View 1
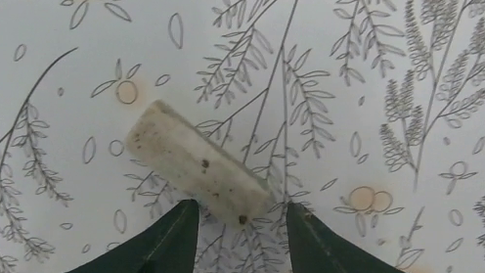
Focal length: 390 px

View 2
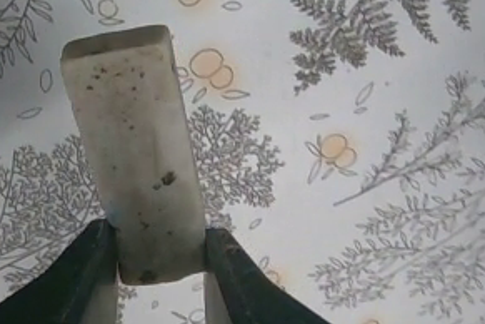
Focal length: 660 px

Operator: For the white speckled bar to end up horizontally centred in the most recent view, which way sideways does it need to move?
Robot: Right.
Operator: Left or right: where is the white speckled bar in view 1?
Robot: Left.
